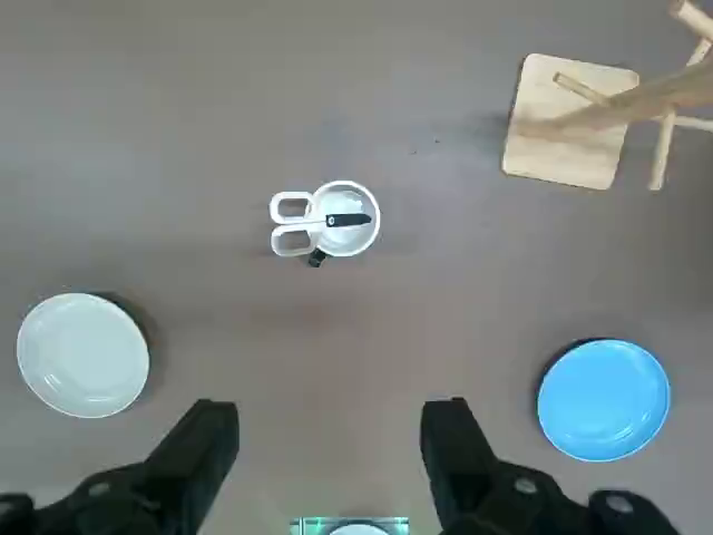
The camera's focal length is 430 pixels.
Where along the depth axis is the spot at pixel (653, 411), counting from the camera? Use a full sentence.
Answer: The spot at pixel (653, 411) appears at a camera distance of 0.655 metres.
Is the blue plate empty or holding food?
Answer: Empty
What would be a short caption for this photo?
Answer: Robot grippers above tableware and a wooden stand
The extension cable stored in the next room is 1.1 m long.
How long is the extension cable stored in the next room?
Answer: 1.1 m
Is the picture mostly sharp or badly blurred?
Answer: Mostly sharp
